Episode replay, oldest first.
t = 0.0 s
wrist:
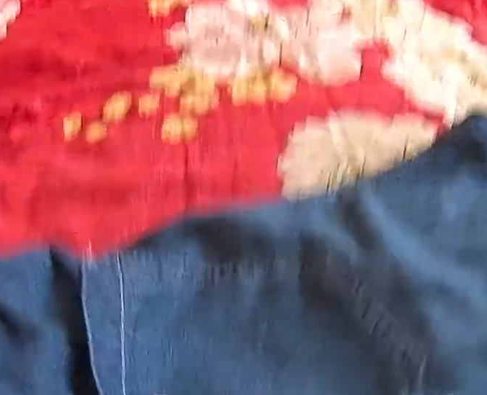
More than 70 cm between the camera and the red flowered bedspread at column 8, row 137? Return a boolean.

false

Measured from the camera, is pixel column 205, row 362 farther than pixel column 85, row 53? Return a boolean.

false

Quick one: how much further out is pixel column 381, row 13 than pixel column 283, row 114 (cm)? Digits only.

13.1

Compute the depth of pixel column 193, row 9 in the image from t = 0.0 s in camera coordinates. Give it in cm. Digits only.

37.5

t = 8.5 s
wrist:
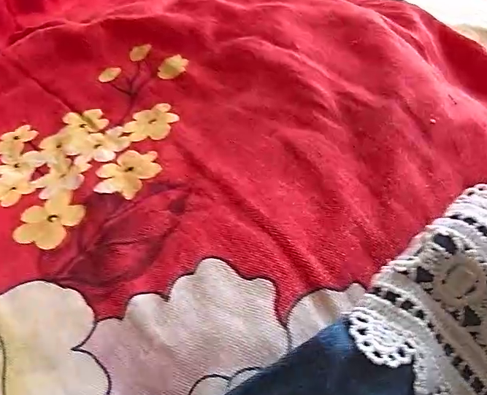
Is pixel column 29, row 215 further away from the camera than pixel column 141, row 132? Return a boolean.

false

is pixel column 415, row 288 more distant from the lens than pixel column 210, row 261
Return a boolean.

false

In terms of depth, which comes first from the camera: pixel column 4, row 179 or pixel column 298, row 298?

pixel column 298, row 298

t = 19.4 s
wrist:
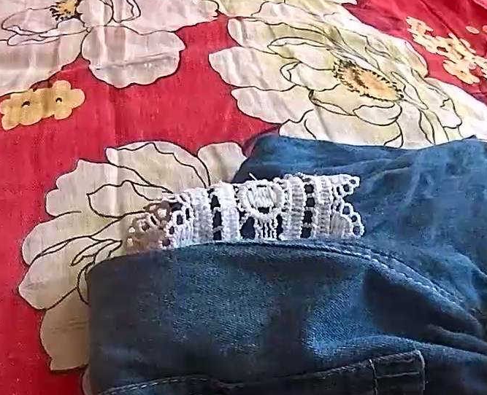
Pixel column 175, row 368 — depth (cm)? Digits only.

10.3

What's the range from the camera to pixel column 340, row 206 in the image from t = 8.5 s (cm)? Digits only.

14.4

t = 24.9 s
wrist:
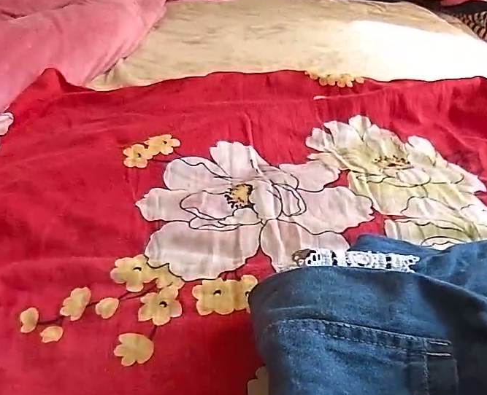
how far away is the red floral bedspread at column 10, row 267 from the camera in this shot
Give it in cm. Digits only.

27.5

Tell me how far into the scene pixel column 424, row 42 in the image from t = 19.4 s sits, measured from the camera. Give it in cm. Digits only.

32.4

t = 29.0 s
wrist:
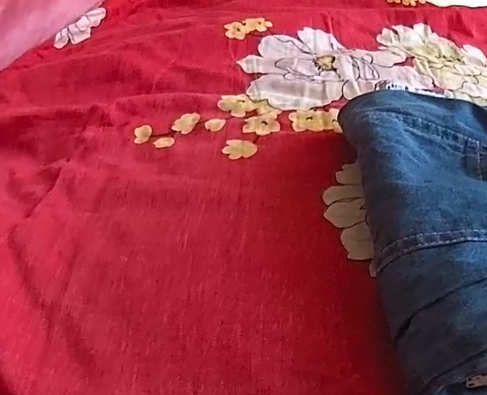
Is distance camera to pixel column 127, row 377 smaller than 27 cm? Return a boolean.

true

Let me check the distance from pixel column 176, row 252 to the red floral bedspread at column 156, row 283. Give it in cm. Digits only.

2.2

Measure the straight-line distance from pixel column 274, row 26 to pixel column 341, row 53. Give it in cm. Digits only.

7.1

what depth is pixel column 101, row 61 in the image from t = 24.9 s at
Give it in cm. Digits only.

72.4

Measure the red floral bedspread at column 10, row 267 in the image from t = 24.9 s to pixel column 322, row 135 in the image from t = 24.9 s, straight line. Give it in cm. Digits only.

28.7

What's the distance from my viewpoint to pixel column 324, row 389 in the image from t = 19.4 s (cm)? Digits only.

9.9

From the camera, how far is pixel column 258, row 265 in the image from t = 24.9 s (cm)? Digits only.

27.0

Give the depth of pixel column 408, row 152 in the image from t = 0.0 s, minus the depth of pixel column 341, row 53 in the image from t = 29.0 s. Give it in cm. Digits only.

-16.8

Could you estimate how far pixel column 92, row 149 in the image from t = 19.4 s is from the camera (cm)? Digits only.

19.1

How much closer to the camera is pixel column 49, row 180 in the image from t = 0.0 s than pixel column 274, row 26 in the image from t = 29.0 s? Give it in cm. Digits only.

17.6

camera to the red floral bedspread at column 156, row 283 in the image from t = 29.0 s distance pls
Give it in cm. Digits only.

21.2

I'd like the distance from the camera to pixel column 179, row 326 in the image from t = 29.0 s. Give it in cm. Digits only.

19.2

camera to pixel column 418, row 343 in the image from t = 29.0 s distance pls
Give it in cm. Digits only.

14.6

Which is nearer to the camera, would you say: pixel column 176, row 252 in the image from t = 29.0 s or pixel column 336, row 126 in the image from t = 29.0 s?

pixel column 176, row 252 in the image from t = 29.0 s

